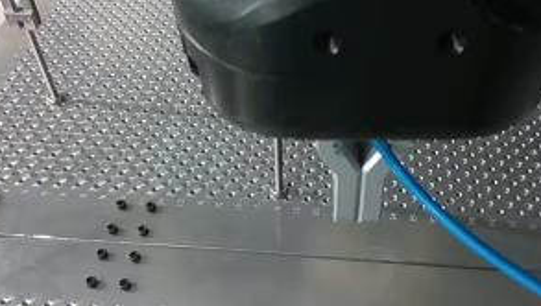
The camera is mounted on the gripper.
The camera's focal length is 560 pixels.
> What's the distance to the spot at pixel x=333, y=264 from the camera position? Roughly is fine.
About 530 mm.
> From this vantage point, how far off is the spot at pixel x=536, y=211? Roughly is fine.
About 566 mm.
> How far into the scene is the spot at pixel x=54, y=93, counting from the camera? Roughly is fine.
About 698 mm.
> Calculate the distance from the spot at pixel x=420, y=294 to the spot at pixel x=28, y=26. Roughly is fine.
About 486 mm.
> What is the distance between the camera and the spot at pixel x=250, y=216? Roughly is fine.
About 573 mm.
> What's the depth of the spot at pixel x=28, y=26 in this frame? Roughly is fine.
About 623 mm.
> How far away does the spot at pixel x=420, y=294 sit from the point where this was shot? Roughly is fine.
About 504 mm.
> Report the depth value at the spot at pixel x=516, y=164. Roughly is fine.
About 612 mm.
